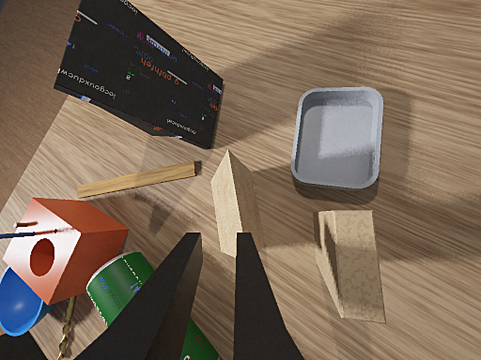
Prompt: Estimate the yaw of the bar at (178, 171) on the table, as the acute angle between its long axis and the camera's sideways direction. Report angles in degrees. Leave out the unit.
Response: 7

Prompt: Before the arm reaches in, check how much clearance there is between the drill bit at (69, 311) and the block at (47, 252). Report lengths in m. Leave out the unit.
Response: 0.019

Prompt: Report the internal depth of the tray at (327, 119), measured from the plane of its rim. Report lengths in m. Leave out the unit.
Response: 0.013

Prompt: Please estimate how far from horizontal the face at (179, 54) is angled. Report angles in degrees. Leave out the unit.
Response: 65

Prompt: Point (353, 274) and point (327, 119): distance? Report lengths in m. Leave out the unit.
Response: 0.151

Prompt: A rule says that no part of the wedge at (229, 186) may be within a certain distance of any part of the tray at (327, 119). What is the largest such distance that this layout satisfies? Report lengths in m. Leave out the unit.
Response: 0.040

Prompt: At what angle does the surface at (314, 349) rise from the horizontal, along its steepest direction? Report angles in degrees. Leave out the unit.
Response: 0

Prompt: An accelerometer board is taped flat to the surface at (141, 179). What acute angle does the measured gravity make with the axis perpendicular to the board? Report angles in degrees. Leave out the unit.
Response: 0

